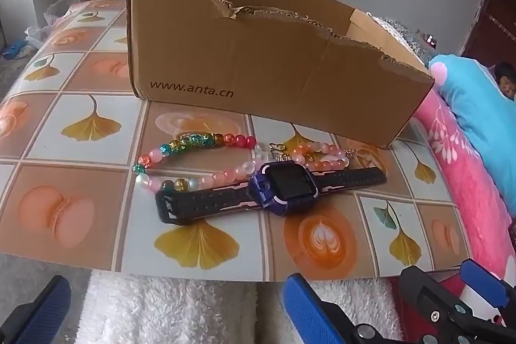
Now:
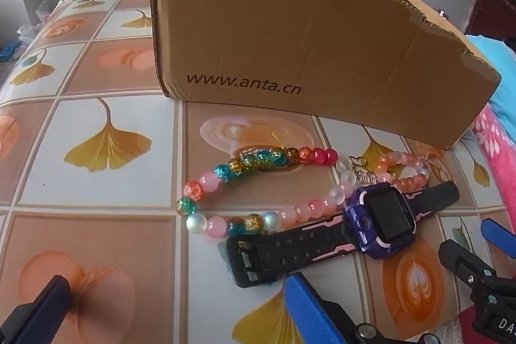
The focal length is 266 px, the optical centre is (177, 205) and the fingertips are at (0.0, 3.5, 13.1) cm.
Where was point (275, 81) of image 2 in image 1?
[213, 87]
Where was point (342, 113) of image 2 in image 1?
[270, 112]
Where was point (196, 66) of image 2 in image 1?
[156, 76]
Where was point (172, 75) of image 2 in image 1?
[140, 82]
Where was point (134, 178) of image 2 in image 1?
[105, 146]
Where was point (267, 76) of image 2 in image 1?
[207, 84]
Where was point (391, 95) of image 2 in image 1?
[313, 97]
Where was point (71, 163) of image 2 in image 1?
[65, 135]
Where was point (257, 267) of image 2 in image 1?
[176, 211]
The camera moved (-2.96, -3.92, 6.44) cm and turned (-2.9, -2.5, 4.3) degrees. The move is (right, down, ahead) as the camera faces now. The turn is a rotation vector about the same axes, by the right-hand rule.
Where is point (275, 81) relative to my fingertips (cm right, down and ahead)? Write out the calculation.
Match in image 1: (213, 87)
Lens distortion: too large to triangulate
Estimated depth ≈ 14.9 cm
Right of the camera ≈ 6.3 cm
Down from the camera ≈ -8.0 cm
From the fingertips = (right, down, depth) − fingertips = (6.3, -8.0, 14.9) − (0.0, 3.5, 13.1) = (6.3, -11.5, 1.8) cm
Between the fingers? no
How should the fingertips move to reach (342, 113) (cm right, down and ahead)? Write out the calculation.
Match in image 1: (270, 112)
Lens distortion: too large to triangulate
Estimated depth ≈ 16.3 cm
Right of the camera ≈ 12.4 cm
Down from the camera ≈ -6.9 cm
From the fingertips = (right, down, depth) − fingertips = (12.4, -6.9, 16.3) − (0.0, 3.5, 13.1) = (12.4, -10.4, 3.2) cm
Between the fingers? no
